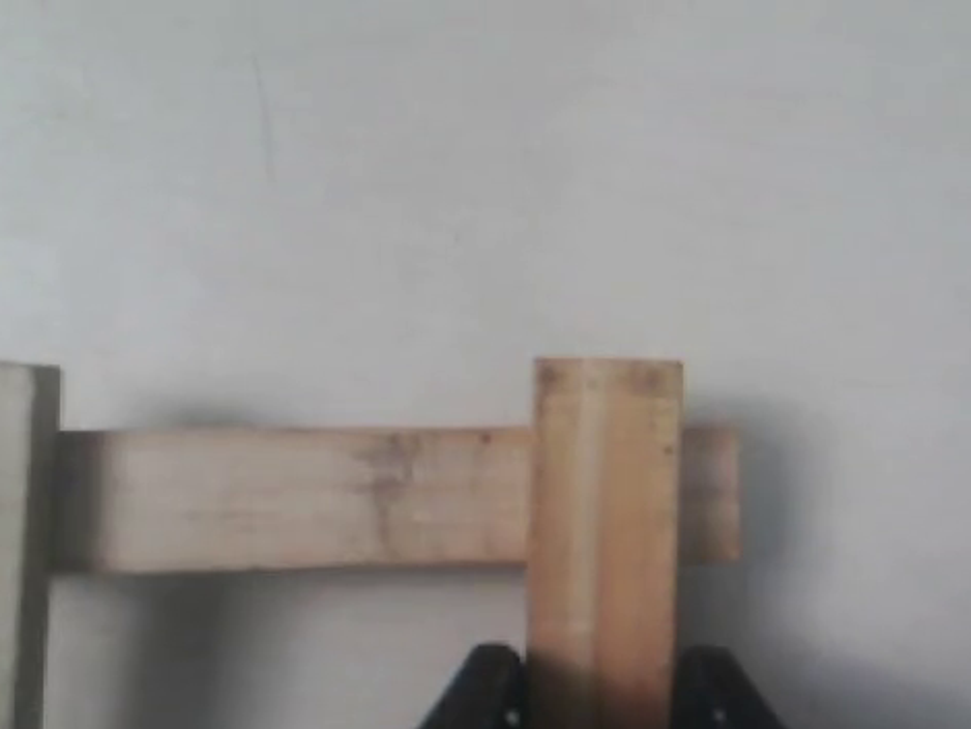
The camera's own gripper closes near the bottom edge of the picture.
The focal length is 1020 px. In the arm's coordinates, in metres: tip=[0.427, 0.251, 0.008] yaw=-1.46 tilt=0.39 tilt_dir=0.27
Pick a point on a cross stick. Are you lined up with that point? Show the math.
Cross stick: pixel (303, 500)
Where the gripper would land: (611, 685)
Gap right in the picture ≈ -0.034 m
Gap up in the picture ≈ 0.026 m
Picture right, in the arm's axes = (cos(yaw), sin(yaw)) = (cos(-1.46), sin(-1.46)) = (0.111, -0.994)
Picture up, in the arm's axes = (-sin(yaw), cos(yaw)) = (0.994, 0.111)
Move = gap right * picture right + gap up * picture up = -0.034 * (0.111, -0.994) + 0.026 * (0.994, 0.111) = (0.022, 0.037) m
New position = tip + move = (0.427, 0.251) + (0.022, 0.037) = (0.449, 0.288) m
Distance to move = sqrt(0.022^2 + 0.037^2) = 0.043 m
Lined up (within 0.02 m)? 0.043 >= 0.02, so no
